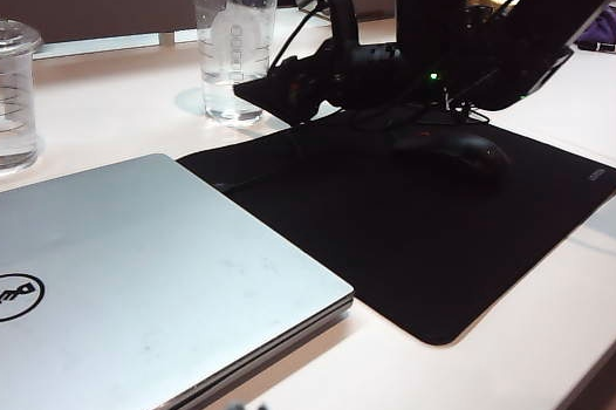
Input: If the robot picked up the silver laptop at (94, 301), would it need to carry it left or right to reach the dark mouse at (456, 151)?
Output: Right
Input: depth check: moving the dark mouse to the silver laptop, does it go closer to the camera or farther from it?
Output: Closer
Input: In image coordinates, must the dark mouse move up or down to reach the silver laptop?
Output: Down
